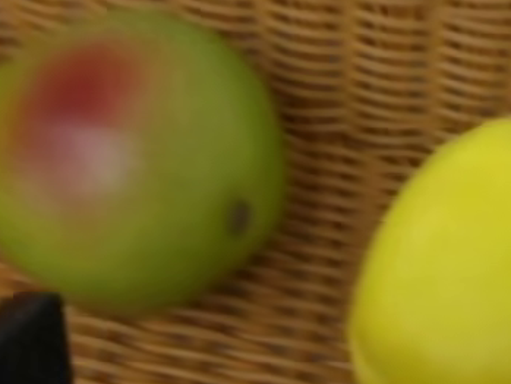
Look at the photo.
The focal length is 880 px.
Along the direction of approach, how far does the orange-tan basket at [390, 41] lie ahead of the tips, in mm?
126 mm

